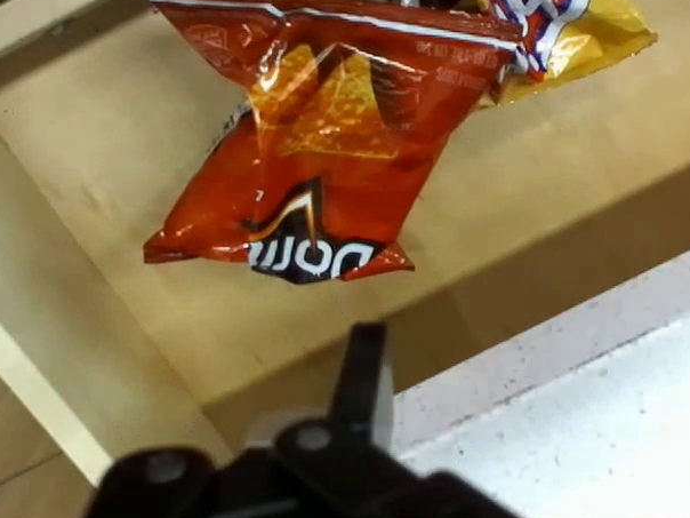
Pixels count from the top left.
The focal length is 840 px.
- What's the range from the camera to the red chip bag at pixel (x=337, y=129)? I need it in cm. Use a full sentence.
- In this image, the depth of the red chip bag at pixel (x=337, y=129) is roughly 31.3 cm.
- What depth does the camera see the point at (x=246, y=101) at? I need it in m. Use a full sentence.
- From where the picture was taken, the point at (x=246, y=101) is about 0.353 m away.
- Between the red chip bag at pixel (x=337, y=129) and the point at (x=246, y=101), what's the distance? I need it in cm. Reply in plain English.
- Straight-line distance, the red chip bag at pixel (x=337, y=129) to the point at (x=246, y=101): 5.7 cm.
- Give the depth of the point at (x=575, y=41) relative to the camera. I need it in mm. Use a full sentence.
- The distance from the camera to the point at (x=575, y=41) is 340 mm.
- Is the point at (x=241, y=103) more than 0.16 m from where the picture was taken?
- Yes.
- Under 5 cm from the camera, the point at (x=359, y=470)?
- No.
